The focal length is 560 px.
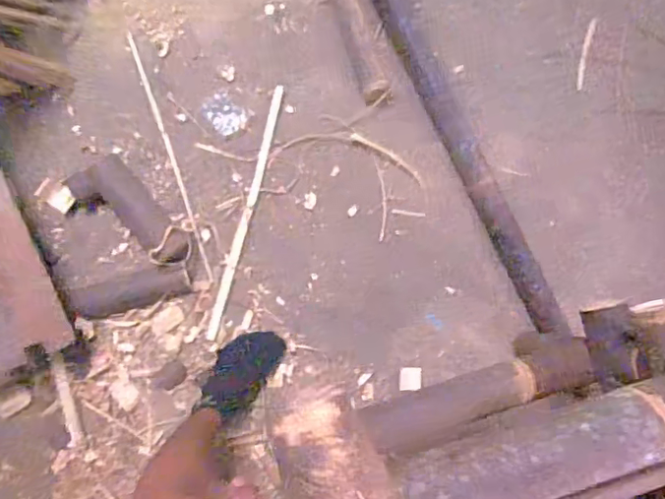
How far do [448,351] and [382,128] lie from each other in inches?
19.77

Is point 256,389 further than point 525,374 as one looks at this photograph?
Yes

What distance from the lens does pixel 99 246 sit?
1.106 meters

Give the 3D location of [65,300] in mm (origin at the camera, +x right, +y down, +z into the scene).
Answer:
(-503, 97, 1064)

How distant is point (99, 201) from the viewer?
1119 millimetres

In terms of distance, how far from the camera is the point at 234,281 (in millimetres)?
1138

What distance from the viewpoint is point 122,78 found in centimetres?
115.9

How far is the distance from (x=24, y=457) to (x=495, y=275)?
40.00 inches

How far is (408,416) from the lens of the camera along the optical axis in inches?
44.89

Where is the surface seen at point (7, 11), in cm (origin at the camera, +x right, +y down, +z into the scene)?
(-62.2, -45.5, 109.8)

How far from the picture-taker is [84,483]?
3.466 ft

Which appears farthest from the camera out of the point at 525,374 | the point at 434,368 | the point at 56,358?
the point at 434,368

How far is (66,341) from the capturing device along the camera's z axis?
1056 millimetres

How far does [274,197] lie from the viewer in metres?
1.156

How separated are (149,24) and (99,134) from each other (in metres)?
0.251

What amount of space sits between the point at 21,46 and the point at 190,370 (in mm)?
713

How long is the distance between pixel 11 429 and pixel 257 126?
29.51 inches

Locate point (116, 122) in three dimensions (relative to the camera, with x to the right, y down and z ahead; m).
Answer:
(-0.435, -0.255, 1.145)

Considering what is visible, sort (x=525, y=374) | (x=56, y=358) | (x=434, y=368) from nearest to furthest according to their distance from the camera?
(x=525, y=374) < (x=56, y=358) < (x=434, y=368)

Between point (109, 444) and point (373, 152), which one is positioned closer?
point (109, 444)

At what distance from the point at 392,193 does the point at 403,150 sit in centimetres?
10.0

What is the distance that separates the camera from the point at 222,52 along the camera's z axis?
117.6 centimetres
